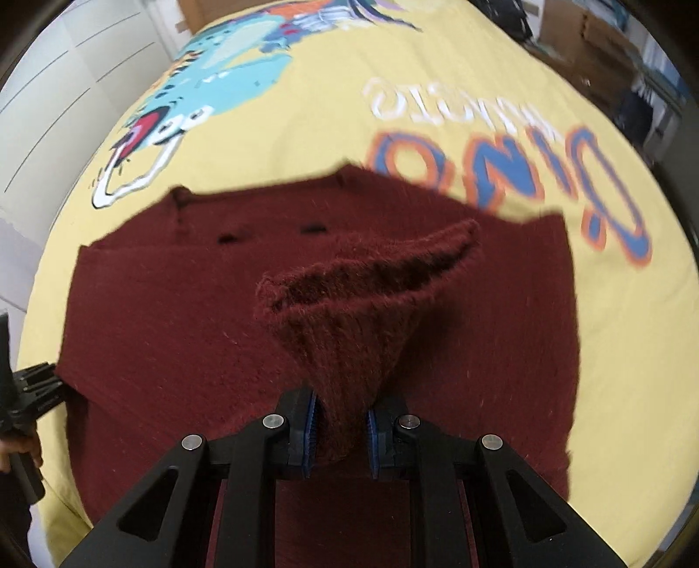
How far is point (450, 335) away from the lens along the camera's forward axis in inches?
5.68

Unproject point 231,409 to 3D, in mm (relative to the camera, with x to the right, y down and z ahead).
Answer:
(-72, 71, 151)

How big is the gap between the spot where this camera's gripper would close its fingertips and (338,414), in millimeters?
38

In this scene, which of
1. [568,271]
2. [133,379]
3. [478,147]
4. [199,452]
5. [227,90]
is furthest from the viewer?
[227,90]

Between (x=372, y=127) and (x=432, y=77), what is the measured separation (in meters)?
0.192

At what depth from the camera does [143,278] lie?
20.0cm

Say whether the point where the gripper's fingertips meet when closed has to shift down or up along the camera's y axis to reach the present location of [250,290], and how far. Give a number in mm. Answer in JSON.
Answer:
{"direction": "up", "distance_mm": 42}

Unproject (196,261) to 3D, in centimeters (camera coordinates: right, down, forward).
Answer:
(-12.1, -3.0, 19.6)

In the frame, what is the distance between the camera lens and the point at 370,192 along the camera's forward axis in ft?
0.609

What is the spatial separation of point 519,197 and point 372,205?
0.431 ft

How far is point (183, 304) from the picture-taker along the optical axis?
7.31 inches

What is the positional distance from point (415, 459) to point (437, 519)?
2.2 centimetres

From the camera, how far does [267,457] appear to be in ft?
0.203

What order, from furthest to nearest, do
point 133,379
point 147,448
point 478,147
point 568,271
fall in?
1. point 478,147
2. point 133,379
3. point 147,448
4. point 568,271

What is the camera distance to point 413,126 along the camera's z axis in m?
0.233

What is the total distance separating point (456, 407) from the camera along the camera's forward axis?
129 millimetres

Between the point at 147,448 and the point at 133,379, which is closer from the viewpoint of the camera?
the point at 147,448

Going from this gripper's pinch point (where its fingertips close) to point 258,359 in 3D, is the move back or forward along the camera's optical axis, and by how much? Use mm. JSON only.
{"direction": "forward", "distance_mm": 30}

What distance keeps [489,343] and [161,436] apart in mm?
239

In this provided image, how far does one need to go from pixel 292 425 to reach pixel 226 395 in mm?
103

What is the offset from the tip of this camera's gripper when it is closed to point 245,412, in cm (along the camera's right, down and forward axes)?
(-6.2, 3.4, 1.9)

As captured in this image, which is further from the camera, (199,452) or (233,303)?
(233,303)

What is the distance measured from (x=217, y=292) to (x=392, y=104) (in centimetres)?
28.0

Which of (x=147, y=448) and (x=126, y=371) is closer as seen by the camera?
(x=147, y=448)

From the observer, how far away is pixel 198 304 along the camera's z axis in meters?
0.184

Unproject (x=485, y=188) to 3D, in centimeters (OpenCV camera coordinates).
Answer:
(11.8, -9.3, 19.1)

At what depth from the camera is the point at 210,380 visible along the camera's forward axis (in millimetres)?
161
